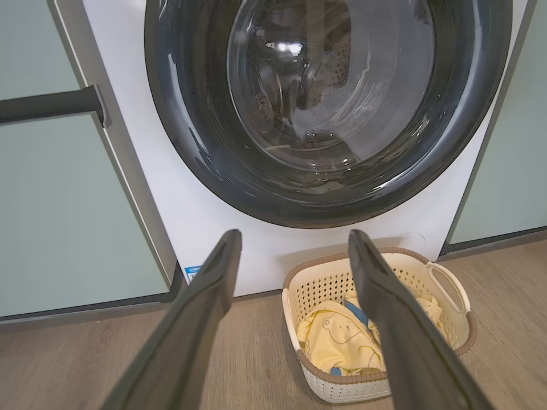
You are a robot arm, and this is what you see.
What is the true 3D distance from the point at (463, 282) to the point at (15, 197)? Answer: 90.6 centimetres.
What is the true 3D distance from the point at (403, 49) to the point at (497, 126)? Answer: 24.3 centimetres.
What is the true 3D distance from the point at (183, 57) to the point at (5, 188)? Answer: 34.2 centimetres.
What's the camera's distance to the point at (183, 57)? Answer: 34.1 centimetres.
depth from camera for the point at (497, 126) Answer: 46.0 centimetres.
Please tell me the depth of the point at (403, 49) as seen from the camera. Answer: 38.6 centimetres.
